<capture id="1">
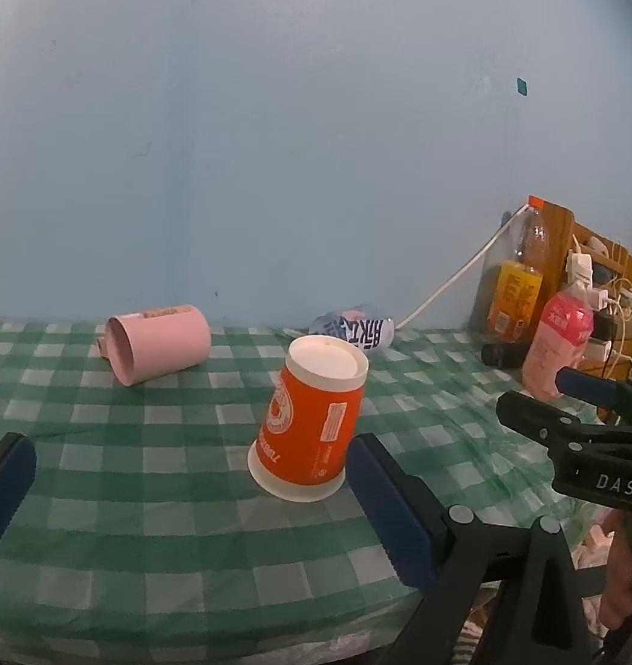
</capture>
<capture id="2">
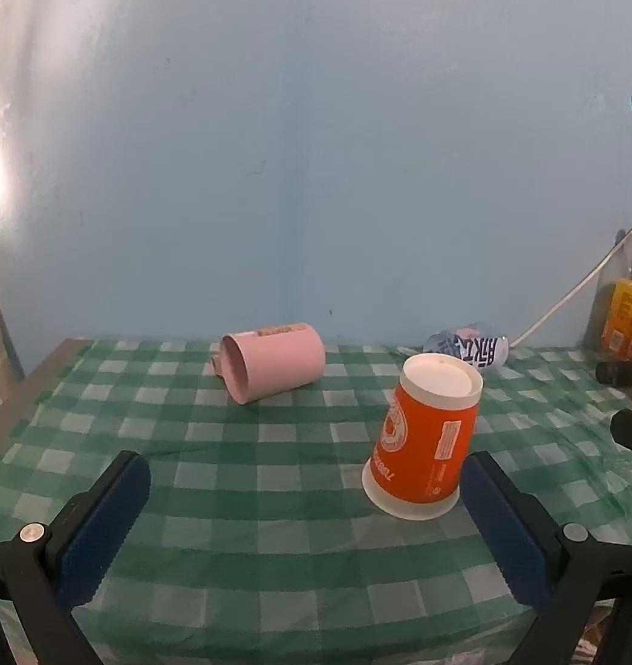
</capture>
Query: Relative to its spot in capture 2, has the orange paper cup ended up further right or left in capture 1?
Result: left
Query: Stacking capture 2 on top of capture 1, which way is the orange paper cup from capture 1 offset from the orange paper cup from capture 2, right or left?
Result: left
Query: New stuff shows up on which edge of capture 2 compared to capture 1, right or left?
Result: left
